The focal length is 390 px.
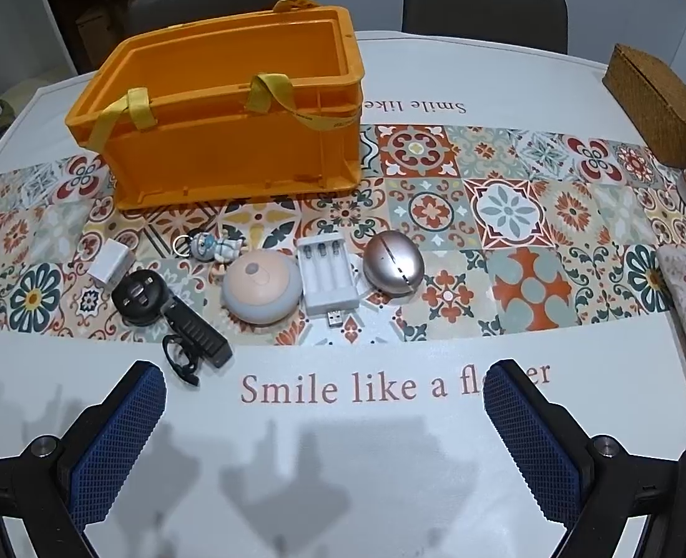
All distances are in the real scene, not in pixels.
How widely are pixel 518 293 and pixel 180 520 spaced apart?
1.217 ft

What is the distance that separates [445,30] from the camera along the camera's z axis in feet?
2.056

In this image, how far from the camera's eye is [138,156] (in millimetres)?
340

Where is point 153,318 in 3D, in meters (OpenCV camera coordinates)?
(-0.177, 0.039, 0.330)

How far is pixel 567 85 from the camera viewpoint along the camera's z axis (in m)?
0.562

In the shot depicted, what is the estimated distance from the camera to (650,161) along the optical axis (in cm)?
46.8

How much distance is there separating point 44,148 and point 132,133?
0.376 meters

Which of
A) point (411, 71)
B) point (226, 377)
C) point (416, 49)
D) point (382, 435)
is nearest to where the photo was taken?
point (382, 435)

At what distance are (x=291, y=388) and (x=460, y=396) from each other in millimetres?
143

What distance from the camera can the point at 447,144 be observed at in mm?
462

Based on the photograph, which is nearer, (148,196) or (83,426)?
(83,426)

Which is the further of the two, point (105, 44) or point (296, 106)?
point (105, 44)

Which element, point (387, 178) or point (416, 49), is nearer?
point (387, 178)

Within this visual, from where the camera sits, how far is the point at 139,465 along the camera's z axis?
27.3 cm

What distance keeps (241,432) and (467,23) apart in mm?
784

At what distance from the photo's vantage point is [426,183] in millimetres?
426

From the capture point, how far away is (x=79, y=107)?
0.968ft

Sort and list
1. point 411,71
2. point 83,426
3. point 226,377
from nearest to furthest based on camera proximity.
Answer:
point 83,426 → point 226,377 → point 411,71

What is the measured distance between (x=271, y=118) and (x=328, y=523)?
342mm

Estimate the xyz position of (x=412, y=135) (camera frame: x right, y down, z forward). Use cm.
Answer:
(9.1, -18.5, 47.0)

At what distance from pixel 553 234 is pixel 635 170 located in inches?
9.89

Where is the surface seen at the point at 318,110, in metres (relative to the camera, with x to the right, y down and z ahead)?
(-0.020, -0.144, 0.310)

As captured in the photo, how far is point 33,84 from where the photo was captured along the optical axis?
113.1 cm
